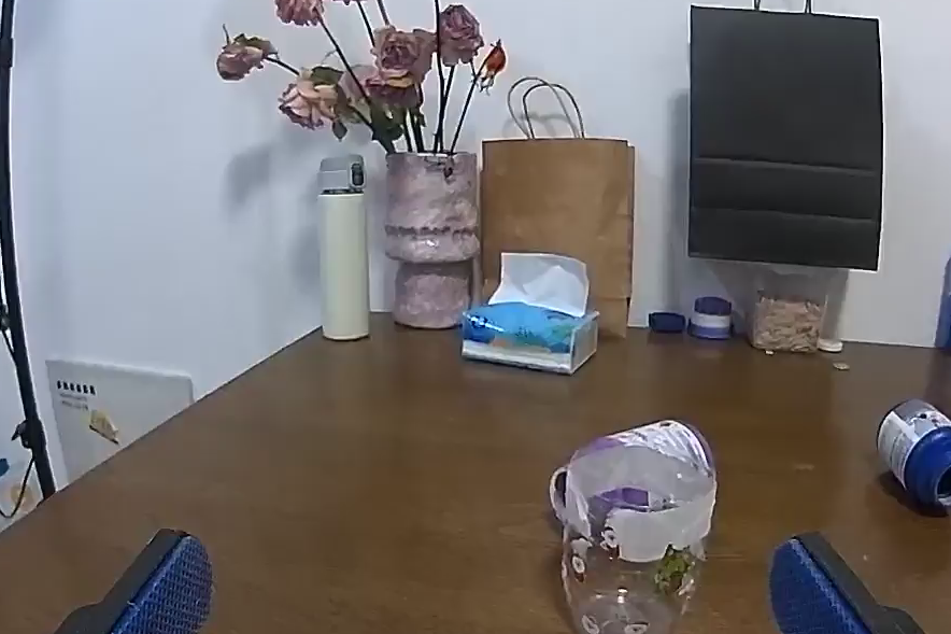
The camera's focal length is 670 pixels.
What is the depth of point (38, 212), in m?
1.114
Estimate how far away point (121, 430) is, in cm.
119.9
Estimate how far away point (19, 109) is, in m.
1.066
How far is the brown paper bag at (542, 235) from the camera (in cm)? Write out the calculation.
Actual span ≈ 20.7 cm
Edges: (481, 234), (632, 237)
Apparent span = √((632 - 481)² + (237 - 234)²) = 151 px
Distance = focal length × actual span / apparent span = 670 × 20.7 / 151 = 91.8 cm
